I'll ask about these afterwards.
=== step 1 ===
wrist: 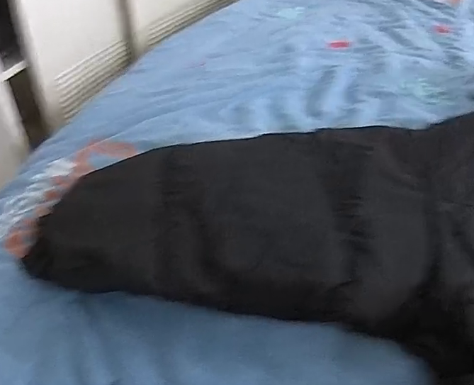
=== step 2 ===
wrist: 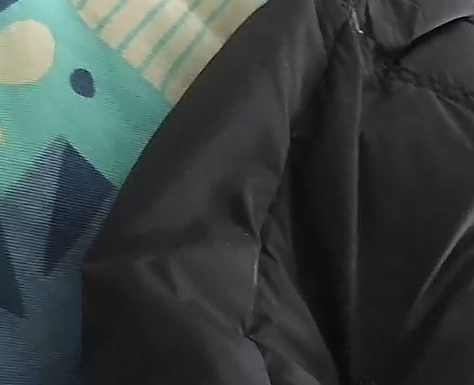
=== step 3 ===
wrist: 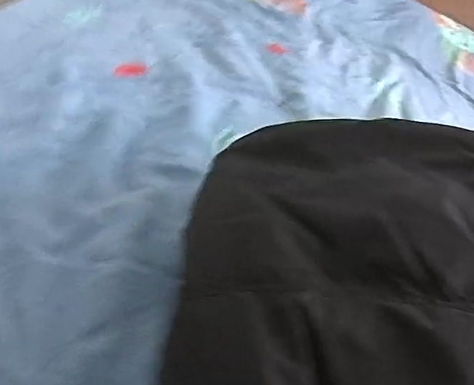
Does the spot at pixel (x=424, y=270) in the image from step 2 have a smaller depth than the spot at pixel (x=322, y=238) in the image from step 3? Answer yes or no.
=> Yes
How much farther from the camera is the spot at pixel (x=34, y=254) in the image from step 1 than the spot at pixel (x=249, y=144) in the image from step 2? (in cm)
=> 26.7 centimetres
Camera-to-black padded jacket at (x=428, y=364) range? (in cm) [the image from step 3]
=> 14.9 centimetres
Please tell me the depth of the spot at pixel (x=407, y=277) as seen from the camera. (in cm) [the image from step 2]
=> 12.3 centimetres
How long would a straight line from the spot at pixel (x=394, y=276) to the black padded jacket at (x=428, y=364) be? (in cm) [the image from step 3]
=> 4.4 centimetres
